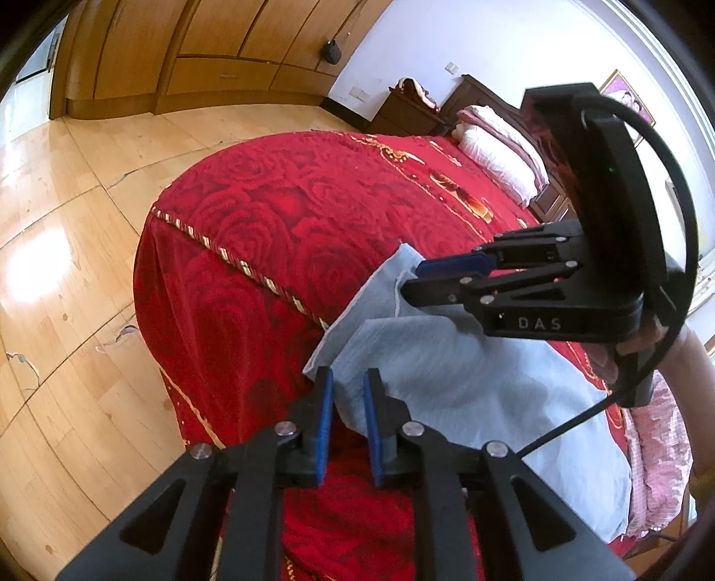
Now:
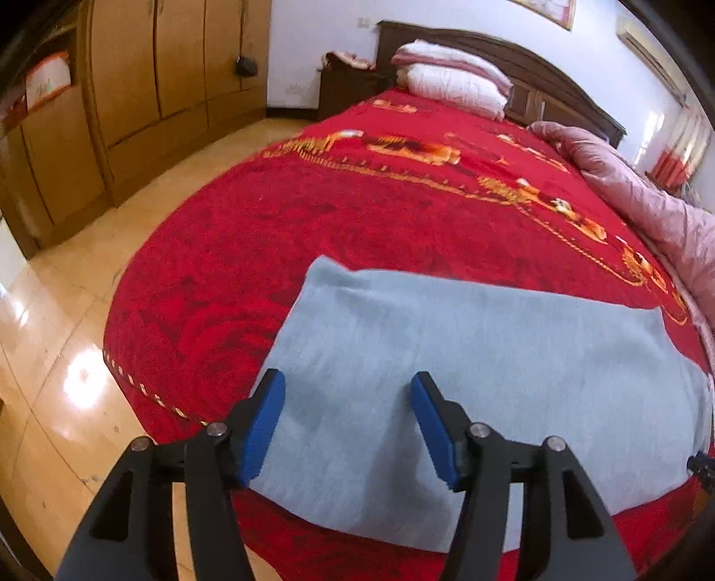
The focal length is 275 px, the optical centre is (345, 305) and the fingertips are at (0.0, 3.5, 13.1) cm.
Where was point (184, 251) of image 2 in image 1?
[294, 169]
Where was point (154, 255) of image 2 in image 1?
[261, 158]
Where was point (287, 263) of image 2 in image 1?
[380, 225]
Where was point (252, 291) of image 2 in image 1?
[356, 229]
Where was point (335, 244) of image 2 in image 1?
[414, 231]
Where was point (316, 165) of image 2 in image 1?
[393, 168]
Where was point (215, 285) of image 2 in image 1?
[325, 207]
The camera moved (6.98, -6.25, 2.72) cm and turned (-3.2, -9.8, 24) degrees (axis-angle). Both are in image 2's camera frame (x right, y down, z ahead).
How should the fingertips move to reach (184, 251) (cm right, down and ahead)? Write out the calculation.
Match in image 1: (294, 169)
Lens distortion: too large to triangulate
Depth ≈ 18.0 cm
Right of the camera ≈ -12.2 cm
Down from the camera ≈ -4.1 cm
From the fingertips = (right, down, depth) − fingertips = (-12.2, -4.1, 18.0) − (0.0, 3.5, 13.1) = (-12.2, -7.6, 4.9) cm
Between the fingers? no
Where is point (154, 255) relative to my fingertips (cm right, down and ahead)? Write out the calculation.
Match in image 1: (261, 158)
Lens distortion: too large to triangulate
Depth ≈ 17.9 cm
Right of the camera ≈ -15.4 cm
Down from the camera ≈ -4.0 cm
From the fingertips = (right, down, depth) − fingertips = (-15.4, -4.0, 17.9) − (0.0, 3.5, 13.1) = (-15.4, -7.5, 4.8) cm
Between the fingers? no
